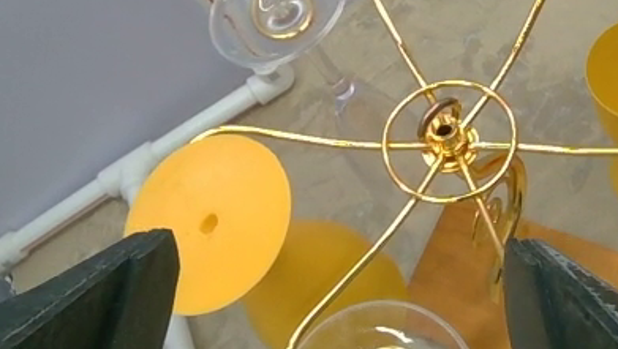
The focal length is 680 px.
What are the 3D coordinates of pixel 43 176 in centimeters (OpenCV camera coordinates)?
(-28.0, 0.0, 75.0)

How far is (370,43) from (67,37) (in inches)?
11.93

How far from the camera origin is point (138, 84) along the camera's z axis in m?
0.717

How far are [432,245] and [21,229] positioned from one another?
46.6 centimetres

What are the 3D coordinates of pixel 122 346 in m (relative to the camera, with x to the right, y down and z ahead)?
(-0.030, 0.028, 0.118)

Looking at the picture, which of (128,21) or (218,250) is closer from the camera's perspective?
(218,250)

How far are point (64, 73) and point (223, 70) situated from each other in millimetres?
165

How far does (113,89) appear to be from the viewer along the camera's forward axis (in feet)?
2.321

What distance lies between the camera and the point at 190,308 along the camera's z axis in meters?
0.265

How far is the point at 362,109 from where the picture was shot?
0.689 m

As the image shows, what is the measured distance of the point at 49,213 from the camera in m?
0.774

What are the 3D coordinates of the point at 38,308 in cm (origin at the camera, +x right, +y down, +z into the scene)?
(-3.5, 1.7, 9.4)

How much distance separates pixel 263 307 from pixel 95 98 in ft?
1.531

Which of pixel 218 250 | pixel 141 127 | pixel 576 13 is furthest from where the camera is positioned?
pixel 141 127

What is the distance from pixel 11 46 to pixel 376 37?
356 mm

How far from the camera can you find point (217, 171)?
28.8 centimetres

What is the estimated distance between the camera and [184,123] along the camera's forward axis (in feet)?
2.468

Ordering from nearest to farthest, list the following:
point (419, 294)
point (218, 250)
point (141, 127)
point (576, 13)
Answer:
point (218, 250), point (419, 294), point (576, 13), point (141, 127)

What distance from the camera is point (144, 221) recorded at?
297 millimetres

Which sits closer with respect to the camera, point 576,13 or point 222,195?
point 222,195

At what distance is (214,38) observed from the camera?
0.316 metres

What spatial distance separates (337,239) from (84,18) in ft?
1.334

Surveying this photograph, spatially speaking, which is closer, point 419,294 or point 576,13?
point 419,294
